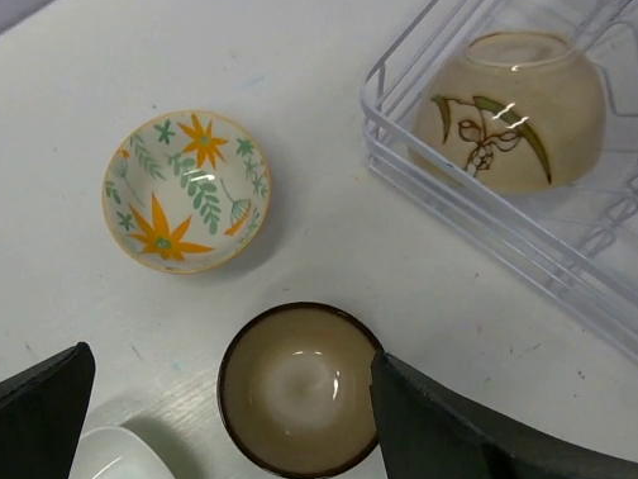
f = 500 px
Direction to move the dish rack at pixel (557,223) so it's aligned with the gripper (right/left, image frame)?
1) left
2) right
1
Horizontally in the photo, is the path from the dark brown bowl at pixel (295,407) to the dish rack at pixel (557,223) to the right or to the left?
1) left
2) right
2
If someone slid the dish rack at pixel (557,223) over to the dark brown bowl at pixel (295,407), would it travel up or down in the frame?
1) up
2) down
2
